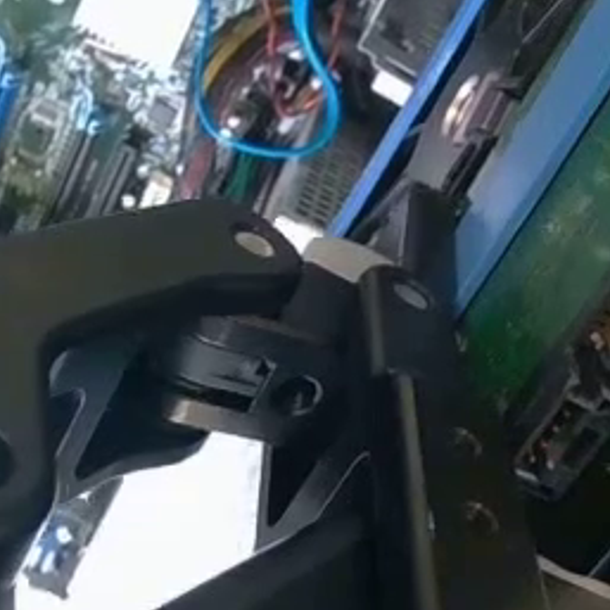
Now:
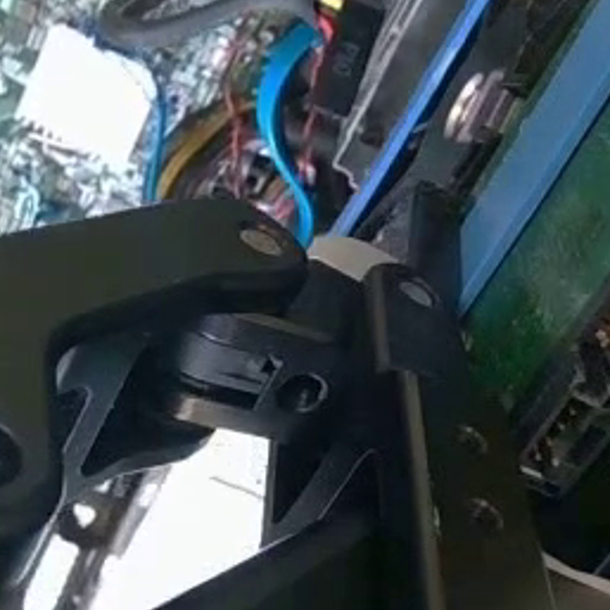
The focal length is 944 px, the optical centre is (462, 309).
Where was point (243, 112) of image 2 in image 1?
[278, 16]
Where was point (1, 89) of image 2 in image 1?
out of view
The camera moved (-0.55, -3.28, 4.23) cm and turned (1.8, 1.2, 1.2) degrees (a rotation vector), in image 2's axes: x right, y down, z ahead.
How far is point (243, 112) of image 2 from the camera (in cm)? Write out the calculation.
Same point in image 1: (278, 16)
Lens distortion: small
Without the rotation = (278, 16) rotated by (-1.8, -1.2, -1.2) degrees = (253, 51)
Parallax in y = 51 - 112 = -61 px
Pixels from centre = 51 - 309 = -258 px
Depth = (focal length * move down - pixels from centre * move ahead) / parallax = (944 * (-3.28) - (-258) * 4.23) / (-61) = (-3096.32 - (-1091.34)) / (-61) = -2004.98 / (-61) = 32.9 cm
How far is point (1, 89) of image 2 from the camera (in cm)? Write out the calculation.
Same point in image 1: out of view, so can't triangulate
Estimated depth ~ 36.9 cm
